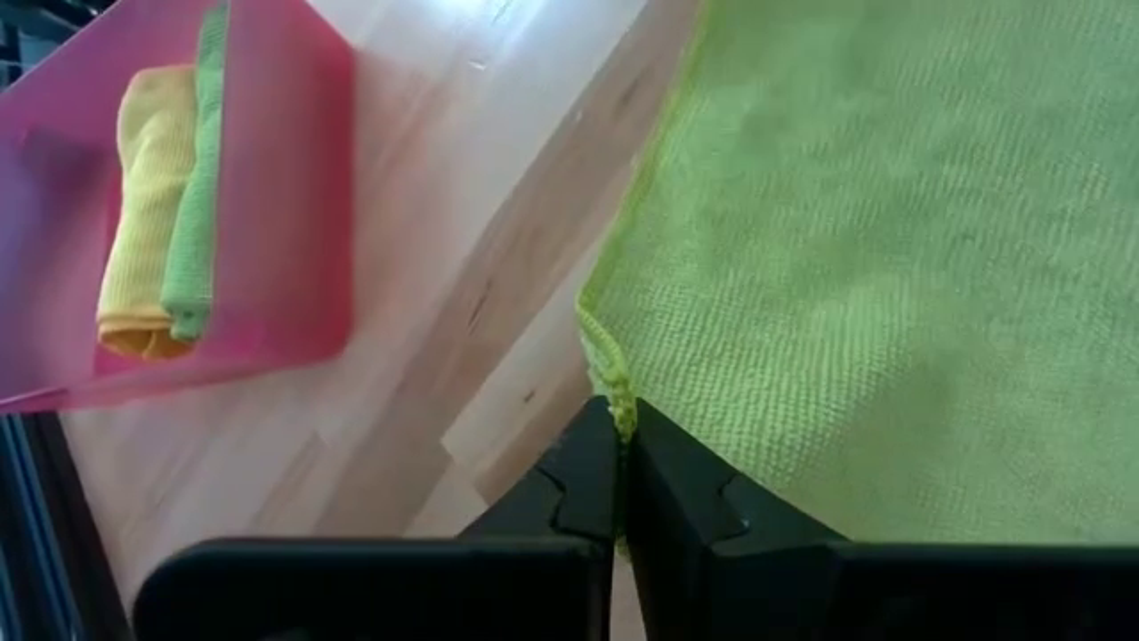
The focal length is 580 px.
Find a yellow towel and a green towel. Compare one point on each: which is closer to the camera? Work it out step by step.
Yellow towel: pixel (161, 107), depth ≈ 28.8 cm
Green towel: pixel (187, 278), depth ≈ 23.5 cm
Comparison: 23.5 < 28.8
Answer: green towel
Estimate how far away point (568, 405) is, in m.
0.203
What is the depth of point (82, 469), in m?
0.361
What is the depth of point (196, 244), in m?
0.236
